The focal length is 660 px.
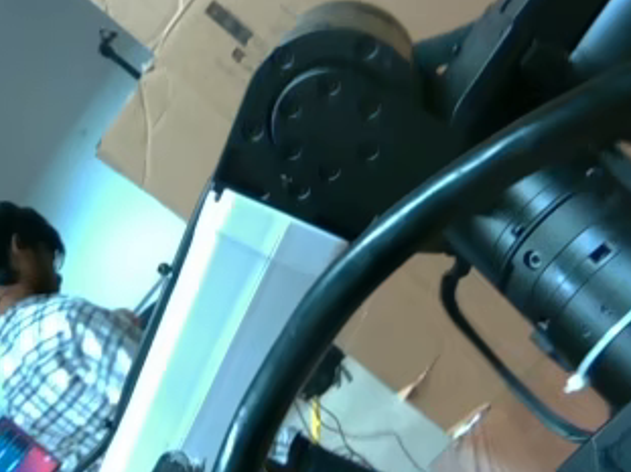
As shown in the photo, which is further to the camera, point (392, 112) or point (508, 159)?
point (392, 112)

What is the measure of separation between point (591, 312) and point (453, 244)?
53mm

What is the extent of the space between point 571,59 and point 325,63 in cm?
7.4

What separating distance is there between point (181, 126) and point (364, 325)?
374 millimetres

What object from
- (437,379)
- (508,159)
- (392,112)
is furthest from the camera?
(437,379)

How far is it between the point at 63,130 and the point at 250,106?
3.817 m

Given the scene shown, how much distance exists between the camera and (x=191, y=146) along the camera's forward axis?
2.817 ft

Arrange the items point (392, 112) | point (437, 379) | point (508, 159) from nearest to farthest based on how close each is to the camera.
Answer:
point (508, 159) < point (392, 112) < point (437, 379)

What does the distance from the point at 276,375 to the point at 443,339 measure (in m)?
0.898

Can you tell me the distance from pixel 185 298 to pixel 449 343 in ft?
2.504

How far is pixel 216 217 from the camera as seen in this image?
0.727 ft

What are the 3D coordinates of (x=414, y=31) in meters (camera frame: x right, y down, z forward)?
(0.118, -0.250, 0.830)

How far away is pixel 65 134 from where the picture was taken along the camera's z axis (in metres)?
3.700

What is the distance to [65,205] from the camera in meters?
3.811

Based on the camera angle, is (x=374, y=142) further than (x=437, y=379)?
No

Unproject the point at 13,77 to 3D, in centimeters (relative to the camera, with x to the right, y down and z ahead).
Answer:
(-172.8, -90.8, 357.9)

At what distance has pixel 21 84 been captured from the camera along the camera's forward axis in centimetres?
359.6

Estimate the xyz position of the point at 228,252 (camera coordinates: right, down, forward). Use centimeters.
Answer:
(-3.0, 0.6, 22.5)

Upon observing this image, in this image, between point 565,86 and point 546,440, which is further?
point 546,440

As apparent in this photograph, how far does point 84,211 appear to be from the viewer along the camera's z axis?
383.1 centimetres

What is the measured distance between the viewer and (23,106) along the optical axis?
363.0 centimetres

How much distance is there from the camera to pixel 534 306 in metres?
0.215

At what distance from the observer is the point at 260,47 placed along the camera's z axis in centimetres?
82.7
